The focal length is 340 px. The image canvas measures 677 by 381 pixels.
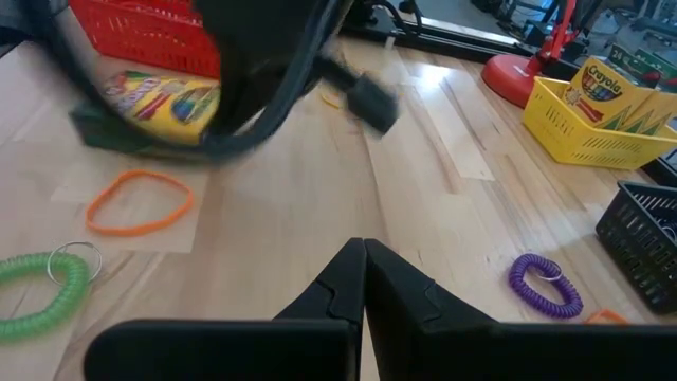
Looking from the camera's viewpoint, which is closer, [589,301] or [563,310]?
[563,310]

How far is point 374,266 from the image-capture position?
8.5 cm

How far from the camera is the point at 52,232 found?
0.203 m

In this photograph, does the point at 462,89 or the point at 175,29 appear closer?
the point at 175,29

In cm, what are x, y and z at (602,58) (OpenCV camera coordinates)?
(30.9, -15.5, 39.3)

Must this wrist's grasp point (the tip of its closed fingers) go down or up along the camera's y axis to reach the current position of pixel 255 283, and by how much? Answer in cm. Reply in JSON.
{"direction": "down", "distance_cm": 3.7}

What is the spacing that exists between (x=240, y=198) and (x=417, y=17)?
1.608 feet

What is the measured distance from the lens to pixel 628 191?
0.980ft

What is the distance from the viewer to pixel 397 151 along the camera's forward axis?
13.51 inches

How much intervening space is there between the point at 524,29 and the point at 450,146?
12.757ft

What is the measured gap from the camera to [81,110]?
9.40 inches

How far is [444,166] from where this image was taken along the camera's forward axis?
0.345 metres

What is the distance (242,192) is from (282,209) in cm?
3.3

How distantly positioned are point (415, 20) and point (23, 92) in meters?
0.564

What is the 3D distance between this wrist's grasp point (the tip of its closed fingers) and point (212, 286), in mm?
131

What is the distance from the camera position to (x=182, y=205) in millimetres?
237

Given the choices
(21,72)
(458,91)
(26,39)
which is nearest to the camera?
(21,72)

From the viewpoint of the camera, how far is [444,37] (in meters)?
0.605

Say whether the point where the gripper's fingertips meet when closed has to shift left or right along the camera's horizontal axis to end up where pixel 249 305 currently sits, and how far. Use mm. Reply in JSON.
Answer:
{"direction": "left", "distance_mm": 61}

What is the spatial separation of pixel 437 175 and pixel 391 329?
0.278 metres

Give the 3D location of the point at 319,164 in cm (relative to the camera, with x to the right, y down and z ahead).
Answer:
(-1.4, -2.4, 30.3)

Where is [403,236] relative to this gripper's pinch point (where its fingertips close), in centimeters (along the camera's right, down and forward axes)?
(4.2, 1.6, 15.7)

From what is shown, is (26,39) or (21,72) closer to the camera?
(21,72)

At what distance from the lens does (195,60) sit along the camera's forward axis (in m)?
0.341

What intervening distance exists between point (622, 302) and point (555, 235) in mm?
69

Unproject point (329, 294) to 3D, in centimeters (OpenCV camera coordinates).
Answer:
(-0.1, 2.0, 6.8)

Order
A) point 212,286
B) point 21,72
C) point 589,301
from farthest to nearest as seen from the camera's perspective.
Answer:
point 21,72 > point 589,301 > point 212,286
